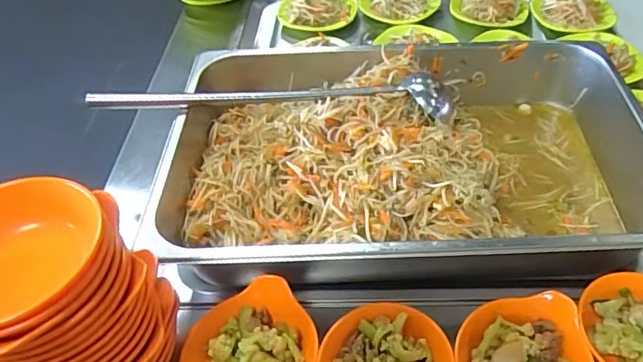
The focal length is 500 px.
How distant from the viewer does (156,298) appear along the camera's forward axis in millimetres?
433

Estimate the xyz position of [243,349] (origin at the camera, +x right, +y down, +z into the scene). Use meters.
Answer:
(-0.068, 0.148, 0.446)

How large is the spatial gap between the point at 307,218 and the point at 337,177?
0.054 metres

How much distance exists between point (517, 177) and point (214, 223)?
35.3 centimetres

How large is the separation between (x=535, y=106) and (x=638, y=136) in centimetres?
14.8

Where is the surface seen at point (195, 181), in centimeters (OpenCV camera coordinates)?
(-13.5, 0.1, 56.0)

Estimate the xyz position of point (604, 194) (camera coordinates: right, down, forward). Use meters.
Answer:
(0.336, 0.016, 0.554)

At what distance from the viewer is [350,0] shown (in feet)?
2.833

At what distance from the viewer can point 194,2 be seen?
0.879 metres

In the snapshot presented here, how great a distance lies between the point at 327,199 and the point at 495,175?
0.682 feet

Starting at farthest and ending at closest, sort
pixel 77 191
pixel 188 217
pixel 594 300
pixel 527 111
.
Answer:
pixel 527 111
pixel 188 217
pixel 594 300
pixel 77 191

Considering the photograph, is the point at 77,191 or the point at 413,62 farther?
the point at 413,62

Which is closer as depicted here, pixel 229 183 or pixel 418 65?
pixel 229 183

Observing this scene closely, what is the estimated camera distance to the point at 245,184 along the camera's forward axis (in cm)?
55.0

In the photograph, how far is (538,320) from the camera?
1.425 ft

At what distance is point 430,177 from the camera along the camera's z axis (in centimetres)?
49.1

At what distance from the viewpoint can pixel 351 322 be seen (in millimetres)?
449

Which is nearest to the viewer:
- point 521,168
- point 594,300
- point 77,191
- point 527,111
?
point 77,191

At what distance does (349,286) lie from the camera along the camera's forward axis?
510 mm

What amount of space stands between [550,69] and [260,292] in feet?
1.507

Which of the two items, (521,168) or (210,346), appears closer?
(210,346)

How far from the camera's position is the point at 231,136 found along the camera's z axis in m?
0.610

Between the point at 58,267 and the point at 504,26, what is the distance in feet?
2.317
